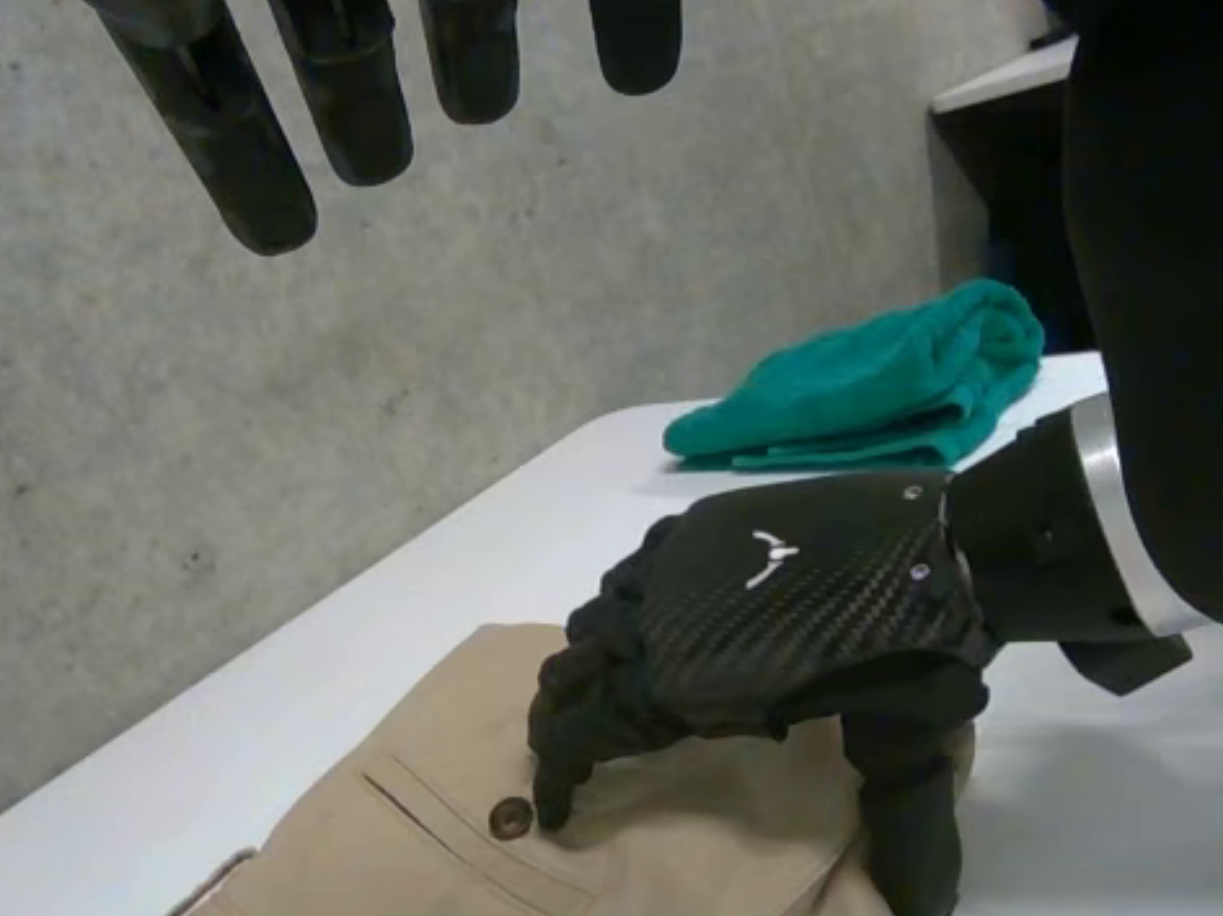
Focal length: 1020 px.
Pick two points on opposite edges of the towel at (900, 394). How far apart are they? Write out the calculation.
Actual size ≈ 25.3 cm
Edge pixels: (707, 463), (1044, 344)
Apparent size = √((1044 − 707)² + (463 − 344)²) = 357 px
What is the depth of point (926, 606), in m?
0.26
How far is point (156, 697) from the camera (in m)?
0.68
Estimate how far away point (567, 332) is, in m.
1.00
